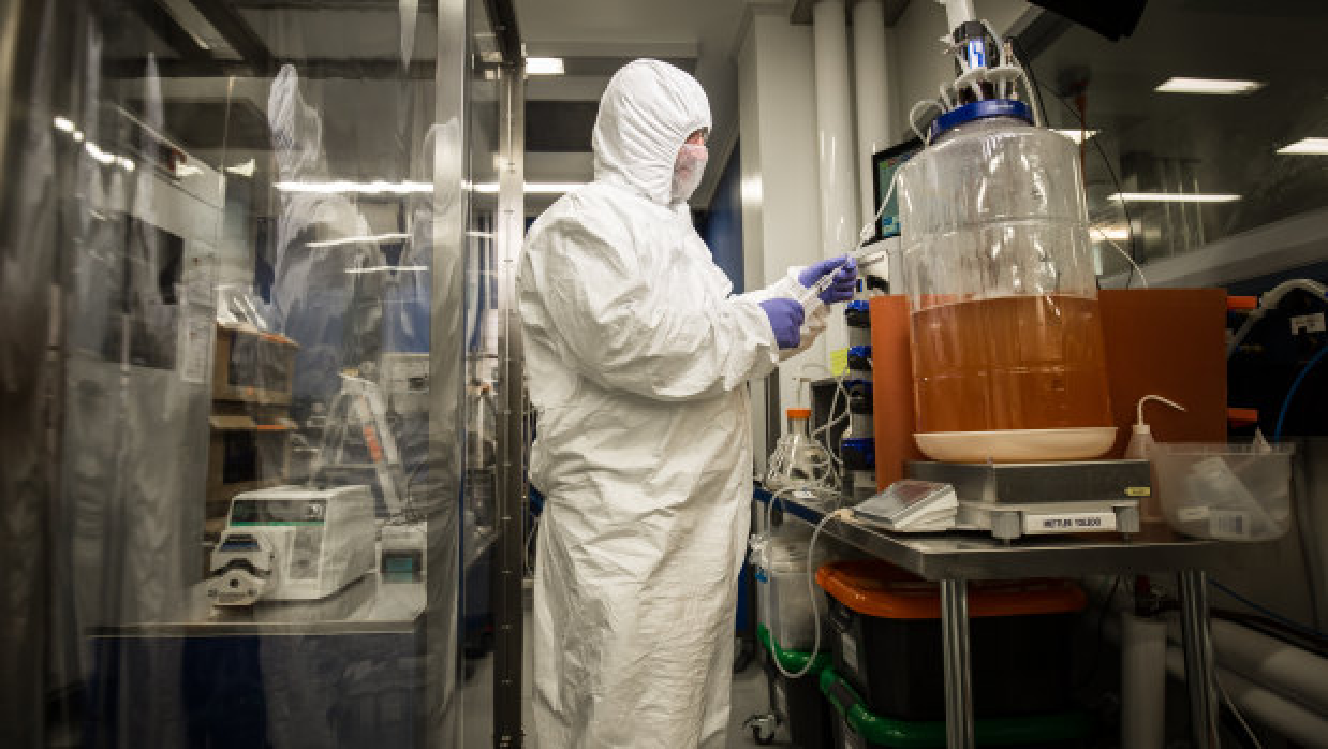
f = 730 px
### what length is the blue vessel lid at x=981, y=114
About 0.18m.

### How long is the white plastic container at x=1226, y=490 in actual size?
It measures roughly 0.22m.

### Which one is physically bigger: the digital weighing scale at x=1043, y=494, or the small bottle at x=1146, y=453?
The digital weighing scale, by longest dimension.

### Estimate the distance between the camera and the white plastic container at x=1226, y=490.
Somewhere near 1.18m.

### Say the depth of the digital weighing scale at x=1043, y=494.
Around 1.19m.

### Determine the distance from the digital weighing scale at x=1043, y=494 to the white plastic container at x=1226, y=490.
Roughly 0.29m in a straight line.

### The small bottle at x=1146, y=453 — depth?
About 1.29m from the camera.

